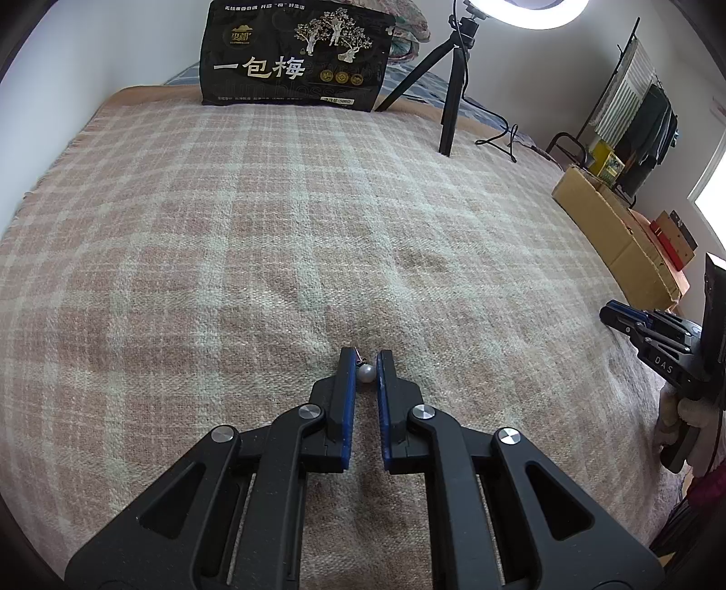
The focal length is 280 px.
**What depth does the camera see pixel x=570, y=415 at?**
approx. 0.129 m

**Pick the farther one: pixel x=525, y=272 or pixel x=384, y=103.**
pixel x=384, y=103

**what depth is pixel x=572, y=442 at**
approx. 0.118 m

**When you look at this photo, can you tell me which of the two, pixel x=214, y=491 or pixel x=270, y=433, is positioned farther away from the camera that took it?**
pixel x=270, y=433

